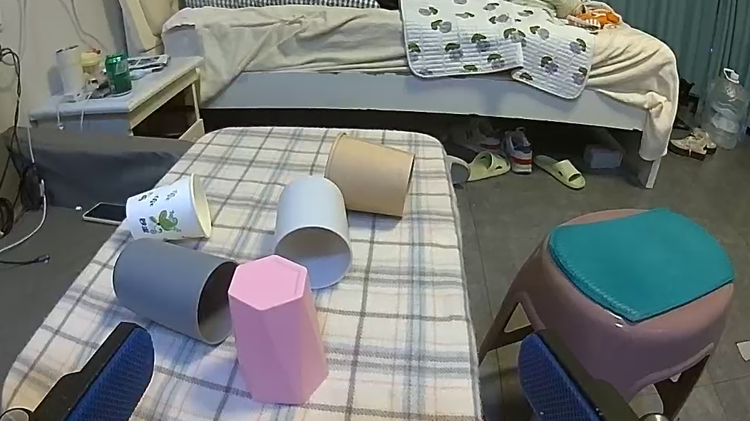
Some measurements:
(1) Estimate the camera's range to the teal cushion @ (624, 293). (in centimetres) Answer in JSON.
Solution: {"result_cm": 42.5}
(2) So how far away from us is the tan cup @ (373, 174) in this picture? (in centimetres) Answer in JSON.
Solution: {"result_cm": 45.9}
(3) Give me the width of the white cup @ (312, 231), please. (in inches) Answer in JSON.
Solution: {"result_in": 2.6}
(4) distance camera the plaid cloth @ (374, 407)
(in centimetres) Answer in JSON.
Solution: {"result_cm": 28.9}
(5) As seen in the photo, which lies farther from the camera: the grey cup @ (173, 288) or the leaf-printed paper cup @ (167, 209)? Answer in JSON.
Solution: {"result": "leaf-printed paper cup"}
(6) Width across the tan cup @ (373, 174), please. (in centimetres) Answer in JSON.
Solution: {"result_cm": 9.0}
